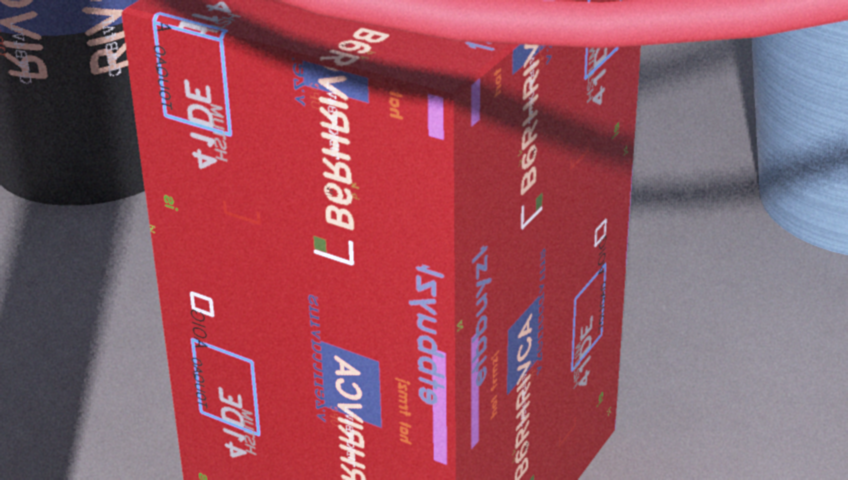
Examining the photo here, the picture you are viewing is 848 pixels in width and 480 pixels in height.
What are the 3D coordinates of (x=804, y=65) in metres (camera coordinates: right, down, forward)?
(0.098, -0.045, 0.407)

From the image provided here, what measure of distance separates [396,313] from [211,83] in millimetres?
52

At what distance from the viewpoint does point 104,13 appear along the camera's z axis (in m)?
0.434

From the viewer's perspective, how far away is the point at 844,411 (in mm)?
380

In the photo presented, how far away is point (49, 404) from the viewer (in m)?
0.387

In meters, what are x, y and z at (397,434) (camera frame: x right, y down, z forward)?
(-0.005, 0.037, 0.298)

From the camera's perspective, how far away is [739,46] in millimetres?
542

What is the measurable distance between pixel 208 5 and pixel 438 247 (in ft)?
0.198

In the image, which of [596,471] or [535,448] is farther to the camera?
[596,471]

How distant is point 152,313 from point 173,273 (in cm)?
11.2

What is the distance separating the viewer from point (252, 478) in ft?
1.078

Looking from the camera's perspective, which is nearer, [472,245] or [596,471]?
[472,245]

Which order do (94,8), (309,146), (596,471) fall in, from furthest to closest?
(94,8)
(596,471)
(309,146)

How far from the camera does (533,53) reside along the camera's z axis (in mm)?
274

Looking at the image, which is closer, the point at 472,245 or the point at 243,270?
the point at 472,245

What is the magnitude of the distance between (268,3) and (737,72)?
0.915 ft

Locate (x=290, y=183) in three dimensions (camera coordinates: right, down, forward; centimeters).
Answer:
(-2.4, -1.0, 28.0)

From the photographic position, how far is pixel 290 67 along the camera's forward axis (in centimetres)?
26.6

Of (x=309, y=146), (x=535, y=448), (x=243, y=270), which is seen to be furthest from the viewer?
(x=535, y=448)

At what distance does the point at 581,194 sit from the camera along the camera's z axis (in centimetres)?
31.3

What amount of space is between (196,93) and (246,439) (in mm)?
79

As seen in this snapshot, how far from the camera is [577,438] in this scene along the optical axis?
352mm

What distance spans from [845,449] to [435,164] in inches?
6.20
